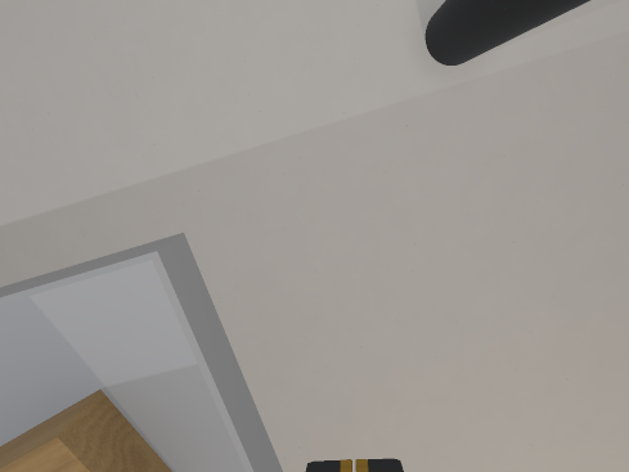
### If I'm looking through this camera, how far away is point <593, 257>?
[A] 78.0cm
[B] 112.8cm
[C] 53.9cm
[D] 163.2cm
[A] 78.0cm

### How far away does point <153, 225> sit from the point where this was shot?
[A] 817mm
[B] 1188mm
[A] 817mm

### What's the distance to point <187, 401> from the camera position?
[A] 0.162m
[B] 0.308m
[A] 0.162m

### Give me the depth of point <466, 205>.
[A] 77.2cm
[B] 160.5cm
[A] 77.2cm

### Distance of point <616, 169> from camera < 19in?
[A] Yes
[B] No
[B] No

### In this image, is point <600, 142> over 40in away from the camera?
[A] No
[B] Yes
[A] No

